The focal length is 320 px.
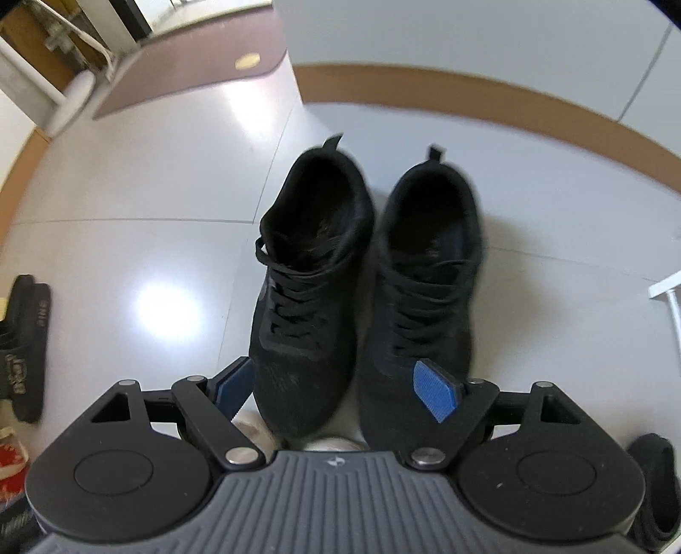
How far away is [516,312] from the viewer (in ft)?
1.11

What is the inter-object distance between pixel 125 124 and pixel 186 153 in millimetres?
291

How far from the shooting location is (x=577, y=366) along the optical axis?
30.6 cm

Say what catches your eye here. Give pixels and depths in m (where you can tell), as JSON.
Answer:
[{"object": "black sneakers", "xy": [312, 355], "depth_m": 0.284}, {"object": "pale tiled floor", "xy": [141, 179], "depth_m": 0.473}, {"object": "black slides", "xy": [24, 345]}]

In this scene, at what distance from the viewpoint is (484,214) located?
375 mm

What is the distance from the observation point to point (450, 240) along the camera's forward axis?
10.95 inches

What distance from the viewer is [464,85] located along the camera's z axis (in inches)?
13.76

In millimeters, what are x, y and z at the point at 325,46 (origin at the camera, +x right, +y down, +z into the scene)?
(-18, -322, 328)

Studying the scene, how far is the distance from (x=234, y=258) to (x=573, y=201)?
19.60 inches

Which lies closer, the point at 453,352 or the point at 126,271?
the point at 453,352

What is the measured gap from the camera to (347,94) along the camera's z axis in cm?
42.2

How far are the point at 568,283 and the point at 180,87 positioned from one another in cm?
82.7

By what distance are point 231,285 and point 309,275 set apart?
167 mm

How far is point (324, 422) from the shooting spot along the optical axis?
0.966 feet

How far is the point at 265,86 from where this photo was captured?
1.607 feet

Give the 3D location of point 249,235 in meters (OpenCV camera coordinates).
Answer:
(-0.120, -0.073, 0.406)

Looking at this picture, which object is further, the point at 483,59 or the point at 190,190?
the point at 190,190

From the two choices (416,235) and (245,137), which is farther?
(245,137)
